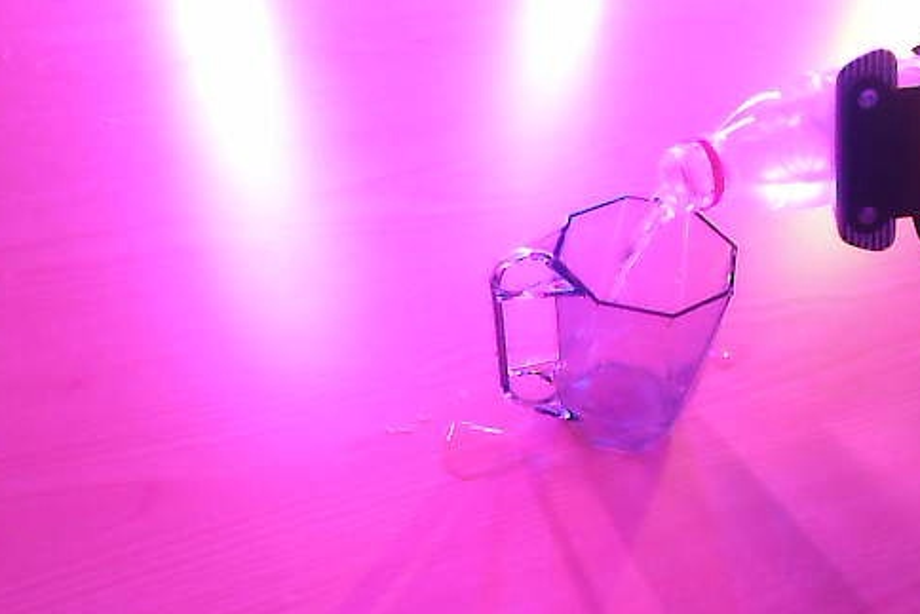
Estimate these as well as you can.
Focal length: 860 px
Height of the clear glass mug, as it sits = 4.1 in
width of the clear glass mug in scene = 3.9 in
